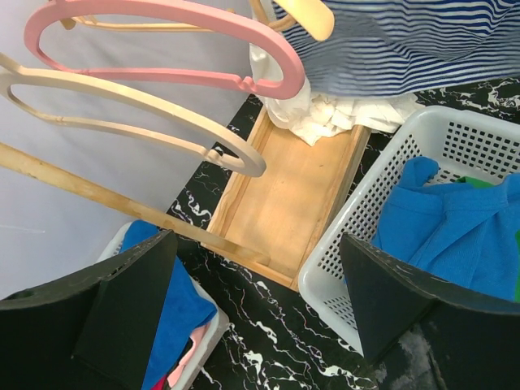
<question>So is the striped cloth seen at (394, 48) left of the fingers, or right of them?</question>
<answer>right</answer>
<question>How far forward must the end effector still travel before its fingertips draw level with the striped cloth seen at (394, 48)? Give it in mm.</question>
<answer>344</answer>
